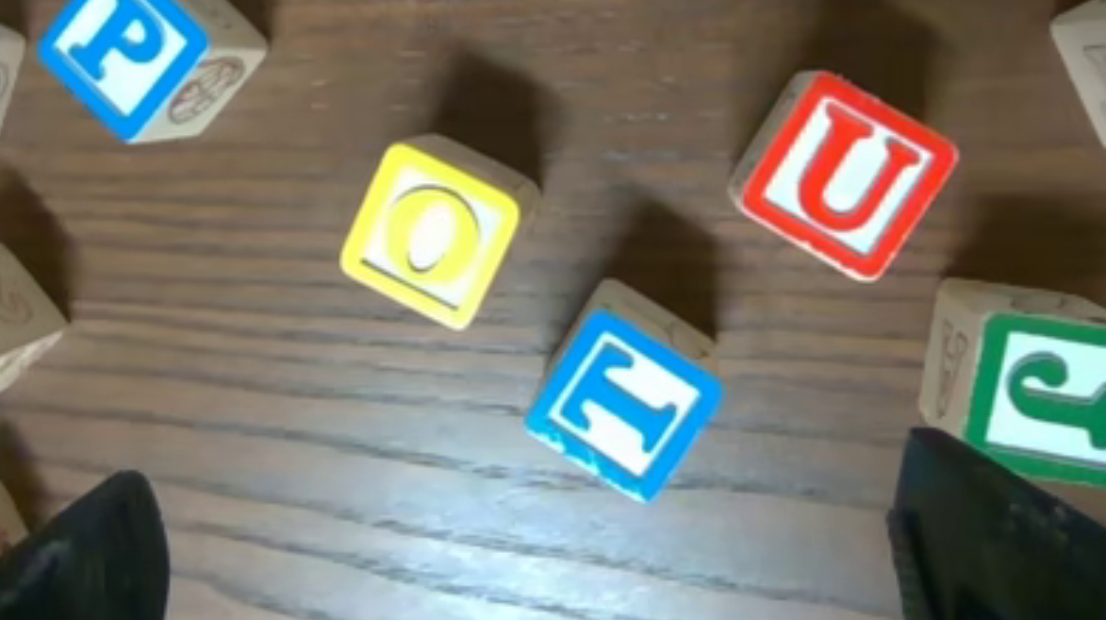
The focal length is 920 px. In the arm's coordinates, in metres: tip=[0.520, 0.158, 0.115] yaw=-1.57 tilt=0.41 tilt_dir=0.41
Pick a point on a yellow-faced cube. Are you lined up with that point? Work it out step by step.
Yellow-faced cube: pixel (445, 202)
Where the gripper would land: (579, 348)
Offset right in the image ≈ -0.027 m
Offset up in the image ≈ 0.028 m
Image right, in the arm's axes = (cos(yaw), sin(yaw)) = (cos(-1.57), sin(-1.57)) = (0.001, -1.000)
Image up, in the arm's axes = (-sin(yaw), cos(yaw)) = (1.000, 0.001)
Move = offset right · image right + offset up · image up = -0.027 · (0.001, -1.000) + 0.028 · (1.000, 0.001) = (0.028, 0.027) m
Target = tip + move = (0.520, 0.158) + (0.028, 0.027) = (0.548, 0.185) m
Distance to move = √(0.028² + 0.027²) = 0.039 m
Lined up (within 0.02 m)? 0.039 ≥ 0.02, so no
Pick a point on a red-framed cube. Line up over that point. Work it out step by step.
Red-framed cube: pixel (841, 171)
Where the gripper would land: (579, 348)
Offset right in the image ≈ 0.048 m
Offset up in the image ≈ 0.035 m
Image right, in the arm's axes = (cos(yaw), sin(yaw)) = (cos(-1.57), sin(-1.57)) = (0.001, -1.000)
Image up, in the arm's axes = (-sin(yaw), cos(yaw)) = (1.000, 0.001)
Move = offset right · image right + offset up · image up = 0.048 · (0.001, -1.000) + 0.035 · (1.000, 0.001) = (0.035, -0.048) m
Target = tip + move = (0.520, 0.158) + (0.035, -0.048) = (0.555, 0.110) m
Distance to move = √(0.035² + (-0.048)²) = 0.059 m
Lined up to begin with (within 0.02 m)? 0.059 ≥ 0.02, so no
